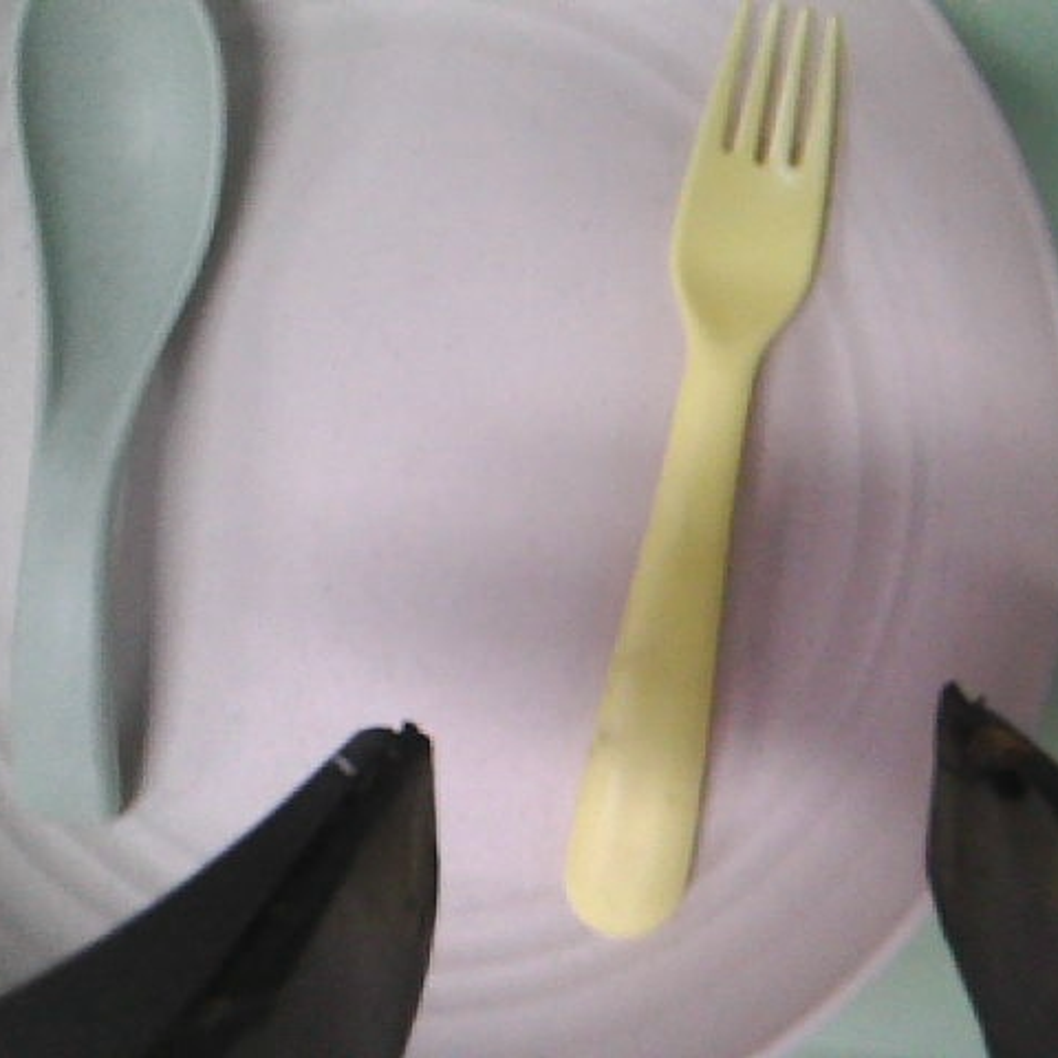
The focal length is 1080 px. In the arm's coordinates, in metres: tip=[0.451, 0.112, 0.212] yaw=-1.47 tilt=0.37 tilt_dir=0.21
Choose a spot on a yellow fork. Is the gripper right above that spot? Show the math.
Yellow fork: pixel (748, 225)
Going straight down, the gripper lands at: (698, 685)
Error right in the picture ~ 0.011 m
Error up in the picture ~ 0.082 m
Picture right, in the arm's axes = (cos(yaw), sin(yaw)) = (cos(-1.47), sin(-1.47)) = (0.101, -0.995)
Picture up, in the arm's axes = (-sin(yaw), cos(yaw)) = (0.995, 0.101)
Move = error right * picture right + error up * picture up = 0.011 * (0.101, -0.995) + 0.082 * (0.995, 0.101) = (0.083, -0.003) m
Target = tip + move = (0.451, 0.112) + (0.083, -0.003) = (0.534, 0.109) m
Length of the move = sqrt(0.083**2 + (-0.003)**2) = 0.083 m
Lined up (within 0.02 m)? 0.083 >= 0.02, so no
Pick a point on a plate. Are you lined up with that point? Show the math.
Plate: pixel (402, 430)
Going straight down, the gripper lands at: (698, 685)
Error right in the picture ~ -0.053 m
Error up in the picture ~ 0.048 m
Picture right, in the arm's axes = (cos(yaw), sin(yaw)) = (cos(-1.47), sin(-1.47)) = (0.101, -0.995)
Picture up, in the arm's axes = (-sin(yaw), cos(yaw)) = (0.995, 0.101)
Move = error right * picture right + error up * picture up = -0.053 * (0.101, -0.995) + 0.048 * (0.995, 0.101) = (0.042, 0.058) m
Target = tip + move = (0.451, 0.112) + (0.042, 0.058) = (0.493, 0.170) m
Length of the move = sqrt(0.042**2 + 0.058**2) = 0.072 m
Lined up (within 0.02 m)? 0.072 >= 0.02, so no
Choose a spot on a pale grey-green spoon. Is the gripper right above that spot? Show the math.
Pale grey-green spoon: pixel (122, 111)
Going straight down, the gripper lands at: (698, 685)
Error right in the picture ~ -0.102 m
Error up in the picture ~ 0.106 m
Picture right, in the arm's axes = (cos(yaw), sin(yaw)) = (cos(-1.47), sin(-1.47)) = (0.101, -0.995)
Picture up, in the arm's axes = (-sin(yaw), cos(yaw)) = (0.995, 0.101)
Move = error right * picture right + error up * picture up = -0.102 * (0.101, -0.995) + 0.106 * (0.995, 0.101) = (0.095, 0.112) m
Target = tip + move = (0.451, 0.112) + (0.095, 0.112) = (0.546, 0.224) m
Length of the move = sqrt(0.095**2 + 0.112**2) = 0.147 m
Lined up (within 0.02 m)? 0.147 >= 0.02, so no
